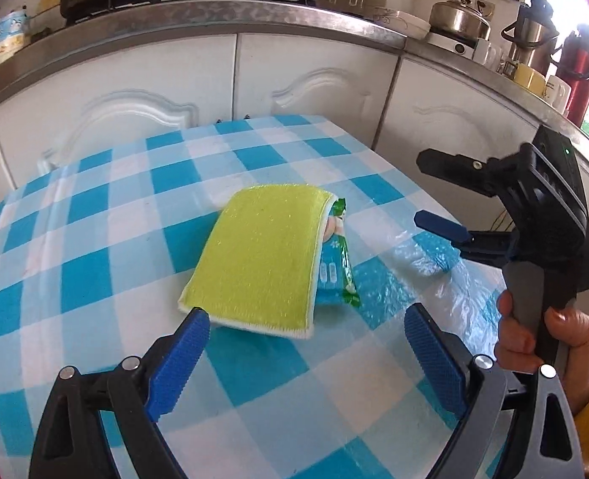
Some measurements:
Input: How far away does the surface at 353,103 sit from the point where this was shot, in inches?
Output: About 20.6in.
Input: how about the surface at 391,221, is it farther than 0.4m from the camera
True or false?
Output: false
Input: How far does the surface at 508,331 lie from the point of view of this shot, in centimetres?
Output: Somewhere near 12.7cm.
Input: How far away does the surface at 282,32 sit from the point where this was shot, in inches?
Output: It's roughly 12.8in from the lens.
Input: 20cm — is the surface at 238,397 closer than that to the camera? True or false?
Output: true
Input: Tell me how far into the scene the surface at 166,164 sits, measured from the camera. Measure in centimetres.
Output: The surface at 166,164 sits about 28.7cm away.
